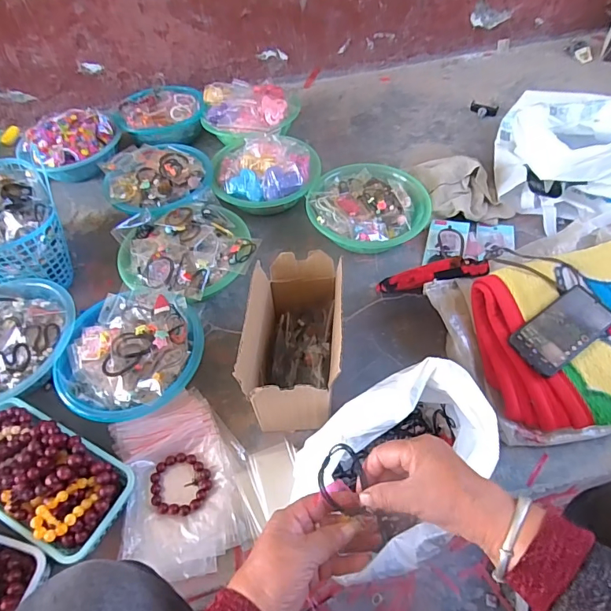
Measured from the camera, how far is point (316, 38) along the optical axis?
1.236m

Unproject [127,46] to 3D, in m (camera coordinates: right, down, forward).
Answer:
(-0.453, -0.661, 1.127)

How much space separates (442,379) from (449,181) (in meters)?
0.526

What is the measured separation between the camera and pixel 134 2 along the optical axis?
1.066 metres

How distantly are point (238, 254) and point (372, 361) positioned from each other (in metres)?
0.303

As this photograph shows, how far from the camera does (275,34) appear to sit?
1.202 metres

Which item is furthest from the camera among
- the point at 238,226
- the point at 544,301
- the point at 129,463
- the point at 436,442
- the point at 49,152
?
the point at 49,152

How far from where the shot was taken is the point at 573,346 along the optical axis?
65.3 centimetres

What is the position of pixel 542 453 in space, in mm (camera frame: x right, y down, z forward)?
(351, 219, 656)

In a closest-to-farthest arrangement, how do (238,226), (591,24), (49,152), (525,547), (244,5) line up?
(525,547) < (238,226) < (49,152) < (244,5) < (591,24)

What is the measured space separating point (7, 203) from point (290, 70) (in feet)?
2.797

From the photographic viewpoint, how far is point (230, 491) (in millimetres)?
625

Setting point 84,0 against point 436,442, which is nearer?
point 436,442

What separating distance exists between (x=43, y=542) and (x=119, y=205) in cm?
61.5

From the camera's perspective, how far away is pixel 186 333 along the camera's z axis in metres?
0.705

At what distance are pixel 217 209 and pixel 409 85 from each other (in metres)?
0.779

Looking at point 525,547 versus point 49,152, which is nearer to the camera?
point 525,547

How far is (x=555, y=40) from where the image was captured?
1427 millimetres

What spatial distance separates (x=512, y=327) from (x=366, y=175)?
45.1cm

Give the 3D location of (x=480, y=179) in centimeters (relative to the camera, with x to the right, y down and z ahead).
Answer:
(38.3, -27.6, 96.6)

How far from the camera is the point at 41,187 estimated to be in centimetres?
85.0

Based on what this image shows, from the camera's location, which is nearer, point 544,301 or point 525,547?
point 525,547

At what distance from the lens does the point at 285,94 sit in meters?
1.129
